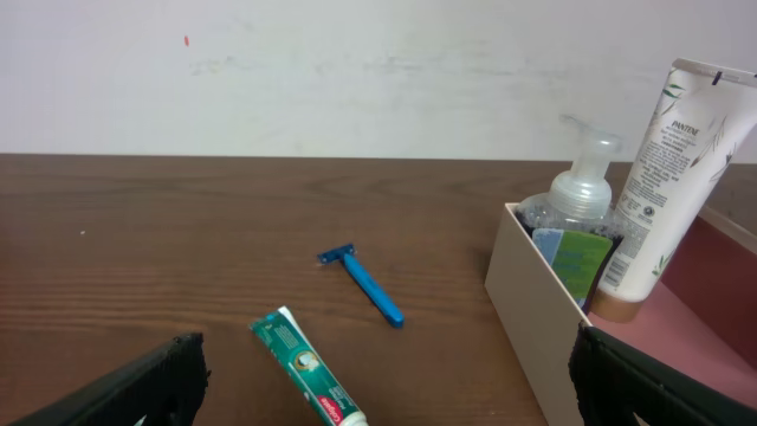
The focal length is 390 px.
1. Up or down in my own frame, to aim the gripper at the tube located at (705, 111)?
up
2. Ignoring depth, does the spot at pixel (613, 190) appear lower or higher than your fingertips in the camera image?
higher
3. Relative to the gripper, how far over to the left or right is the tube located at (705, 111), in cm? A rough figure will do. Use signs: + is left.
-22
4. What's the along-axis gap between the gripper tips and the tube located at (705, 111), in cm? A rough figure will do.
19
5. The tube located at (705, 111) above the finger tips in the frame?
yes
